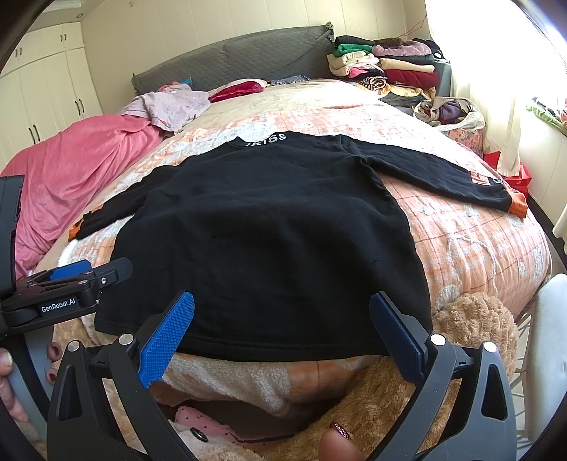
Out of the surface at column 318, row 83 and the surface at column 111, row 185, closest to the camera is the surface at column 111, row 185.
Between the surface at column 287, row 406 and the surface at column 408, row 118, the distance is 79.9 centimeters.
Along the camera's viewing axis, the surface at column 408, row 118 is 54.6 centimeters out.
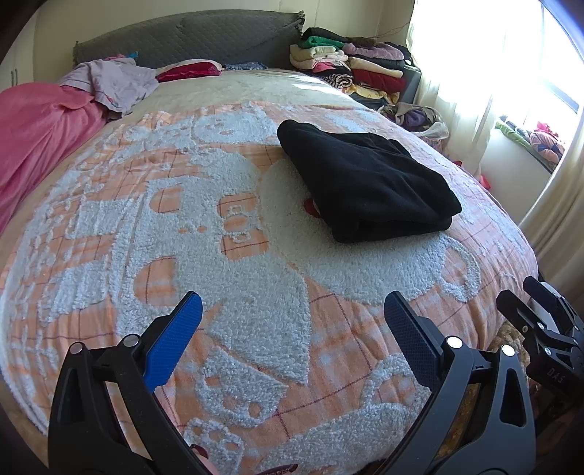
Out of the surface at column 302, row 339 and the surface at column 207, row 135, closest to the camera is the surface at column 302, row 339.
Between the surface at column 293, row 201 and the surface at column 156, row 255, the distance is 17.0 centimeters.
Along the camera's viewing axis, the surface at column 383, row 177 is 22.8 centimeters out.
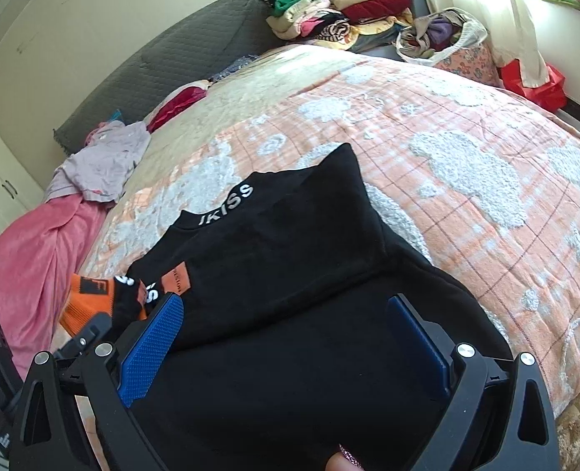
Out of the surface at column 140, row 58 and the surface at column 144, row 408, closest to the camera is the surface at column 144, row 408.
Between the surface at column 426, row 70 and the surface at column 400, row 178, the distance is 37.6 centimeters.
Along the camera's viewing axis, the surface at column 426, row 70 is 41.3 centimeters out.
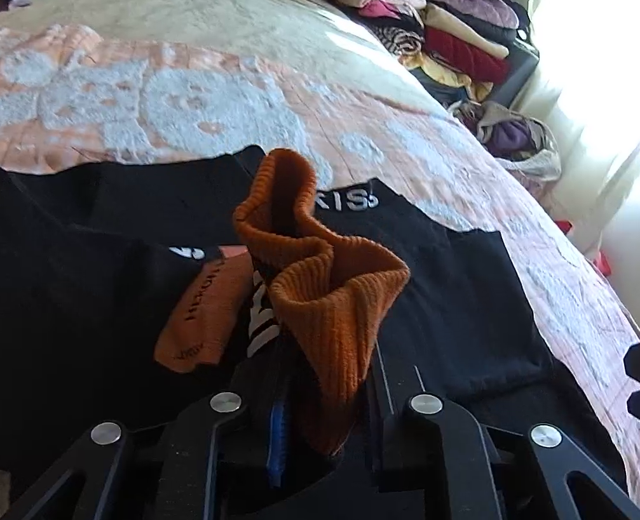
Out of the surface at column 102, row 12 and the surface at column 133, row 76, closest to the camera is the surface at column 133, row 76.
Between the surface at column 102, row 12 and the surface at column 297, row 136, the distance is 46.8 centimeters.
Along the camera's viewing axis, the surface at column 348, row 105 is 58.0 centimeters out.
